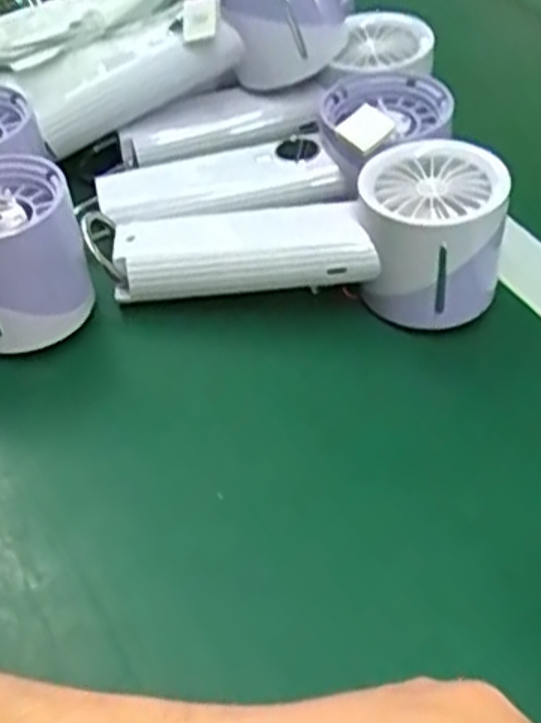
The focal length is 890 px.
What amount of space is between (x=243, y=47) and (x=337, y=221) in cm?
11.8

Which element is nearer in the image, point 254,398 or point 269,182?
point 254,398

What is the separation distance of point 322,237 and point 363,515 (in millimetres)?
126

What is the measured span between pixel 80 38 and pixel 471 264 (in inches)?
9.90

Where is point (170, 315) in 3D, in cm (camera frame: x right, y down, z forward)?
(-4.6, -2.1, 40.6)

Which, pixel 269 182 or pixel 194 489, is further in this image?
pixel 269 182

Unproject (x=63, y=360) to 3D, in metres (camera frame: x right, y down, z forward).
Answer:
(-0.090, 0.000, 0.383)

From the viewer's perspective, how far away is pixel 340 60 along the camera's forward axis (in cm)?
46.8

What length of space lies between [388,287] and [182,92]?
0.16m

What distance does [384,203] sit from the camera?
1.261ft

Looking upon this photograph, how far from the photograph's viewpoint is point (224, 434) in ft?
1.19

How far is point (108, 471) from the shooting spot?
0.34m

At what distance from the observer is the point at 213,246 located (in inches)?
15.88

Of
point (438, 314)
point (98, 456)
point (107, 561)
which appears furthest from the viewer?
point (438, 314)

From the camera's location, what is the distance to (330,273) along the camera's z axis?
0.40 m

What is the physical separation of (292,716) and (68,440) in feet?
0.59

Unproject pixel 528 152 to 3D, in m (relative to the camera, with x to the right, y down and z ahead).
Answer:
(0.291, -0.237, 1.030)

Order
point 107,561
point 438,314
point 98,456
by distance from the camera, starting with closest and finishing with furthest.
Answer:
point 107,561 → point 98,456 → point 438,314

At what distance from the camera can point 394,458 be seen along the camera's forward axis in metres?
0.37

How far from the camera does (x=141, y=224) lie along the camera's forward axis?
1.348 feet

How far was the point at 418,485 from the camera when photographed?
358 mm

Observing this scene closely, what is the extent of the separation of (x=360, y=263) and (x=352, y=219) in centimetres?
2.2

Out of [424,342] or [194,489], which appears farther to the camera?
[424,342]
